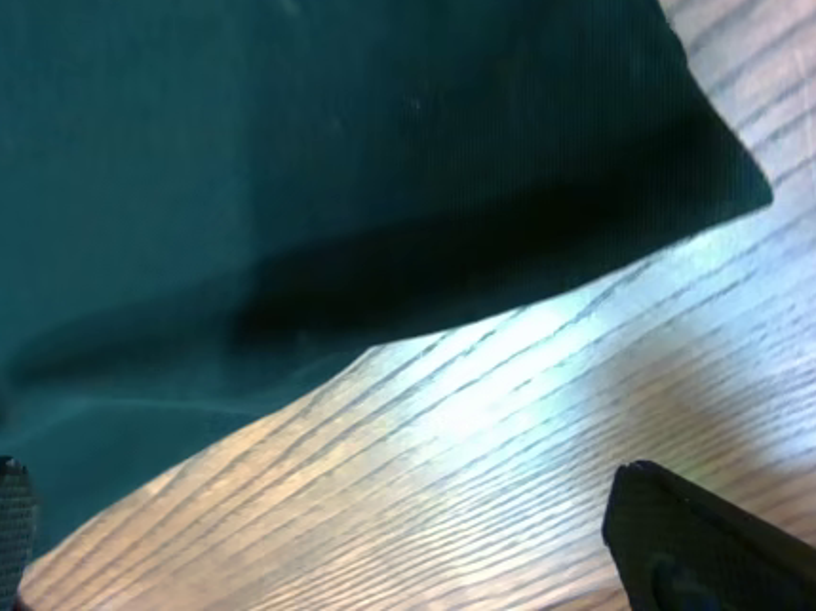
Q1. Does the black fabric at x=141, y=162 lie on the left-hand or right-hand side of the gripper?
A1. left

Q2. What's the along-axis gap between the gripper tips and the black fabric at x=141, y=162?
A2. 10.2 centimetres

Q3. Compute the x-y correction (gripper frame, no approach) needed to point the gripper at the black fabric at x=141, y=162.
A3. left: 5.2 centimetres, then up: 2.4 centimetres

